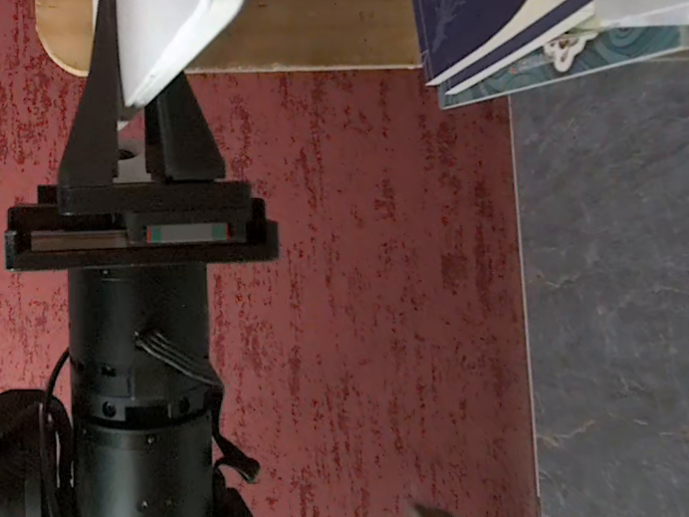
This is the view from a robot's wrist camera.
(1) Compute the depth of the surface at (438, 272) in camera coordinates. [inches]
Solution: 32.3 in
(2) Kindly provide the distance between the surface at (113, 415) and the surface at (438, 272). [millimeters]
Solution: 603 mm
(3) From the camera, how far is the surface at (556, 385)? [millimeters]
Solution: 759 mm
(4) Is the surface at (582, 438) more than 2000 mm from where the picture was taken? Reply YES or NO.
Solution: NO
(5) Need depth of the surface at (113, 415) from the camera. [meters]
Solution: 0.245 m
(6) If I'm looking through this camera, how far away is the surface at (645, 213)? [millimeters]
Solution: 647 mm
